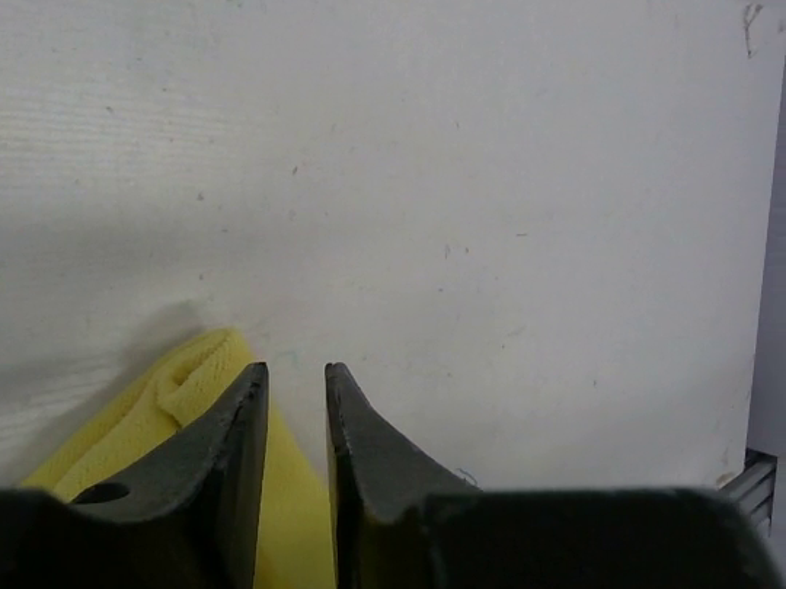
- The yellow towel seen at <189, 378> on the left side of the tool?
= yes
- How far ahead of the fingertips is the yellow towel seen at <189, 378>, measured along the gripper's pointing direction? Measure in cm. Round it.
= 3
